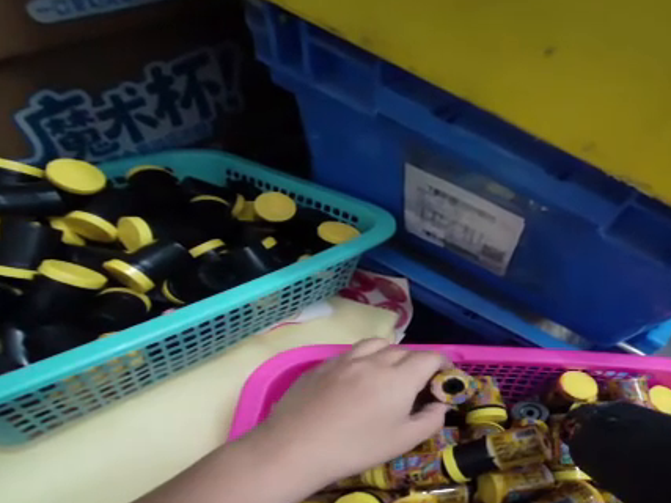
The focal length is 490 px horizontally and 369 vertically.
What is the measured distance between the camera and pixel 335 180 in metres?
0.485

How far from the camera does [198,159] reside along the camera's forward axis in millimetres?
542

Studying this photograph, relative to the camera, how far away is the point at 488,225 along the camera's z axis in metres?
0.373

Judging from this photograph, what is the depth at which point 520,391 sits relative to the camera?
36.5 cm

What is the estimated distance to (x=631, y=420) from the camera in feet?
0.618

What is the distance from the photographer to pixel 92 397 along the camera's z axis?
0.330 meters

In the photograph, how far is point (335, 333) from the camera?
1.486ft

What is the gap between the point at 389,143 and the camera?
381mm

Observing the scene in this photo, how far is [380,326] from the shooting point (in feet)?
1.532
